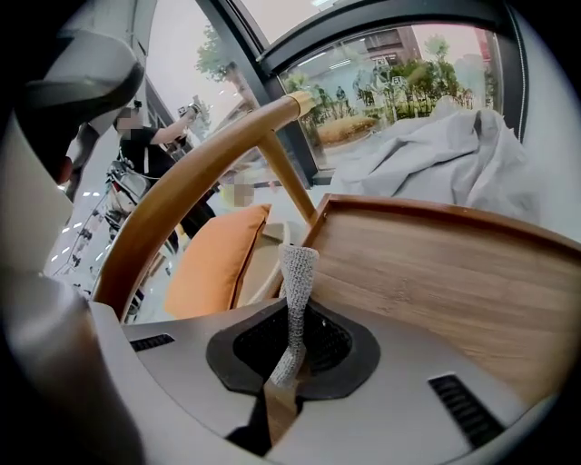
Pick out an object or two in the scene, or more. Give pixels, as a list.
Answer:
- person [150,146]

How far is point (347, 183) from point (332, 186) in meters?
0.097

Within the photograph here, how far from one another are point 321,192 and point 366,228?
608 millimetres

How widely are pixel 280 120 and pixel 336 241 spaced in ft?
0.434

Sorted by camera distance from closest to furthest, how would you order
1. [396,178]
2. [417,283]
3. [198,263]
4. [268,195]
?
[417,283] → [396,178] → [198,263] → [268,195]

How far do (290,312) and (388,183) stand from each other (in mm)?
409

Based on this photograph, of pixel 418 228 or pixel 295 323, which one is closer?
pixel 295 323

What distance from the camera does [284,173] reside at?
0.130m

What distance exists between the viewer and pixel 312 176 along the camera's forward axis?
0.759 m

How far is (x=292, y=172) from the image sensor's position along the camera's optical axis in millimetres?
133

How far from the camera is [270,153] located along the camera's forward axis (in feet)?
0.372

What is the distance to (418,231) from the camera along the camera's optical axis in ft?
0.350

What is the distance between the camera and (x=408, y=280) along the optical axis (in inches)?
3.56

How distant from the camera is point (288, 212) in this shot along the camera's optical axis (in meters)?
0.736

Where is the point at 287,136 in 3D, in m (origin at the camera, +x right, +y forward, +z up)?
(-0.045, 0.572, 0.443)

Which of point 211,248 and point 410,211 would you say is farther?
point 211,248

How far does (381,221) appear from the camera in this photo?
0.132 metres

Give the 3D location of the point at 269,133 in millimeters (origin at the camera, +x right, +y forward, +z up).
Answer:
(-24, 102, 84)
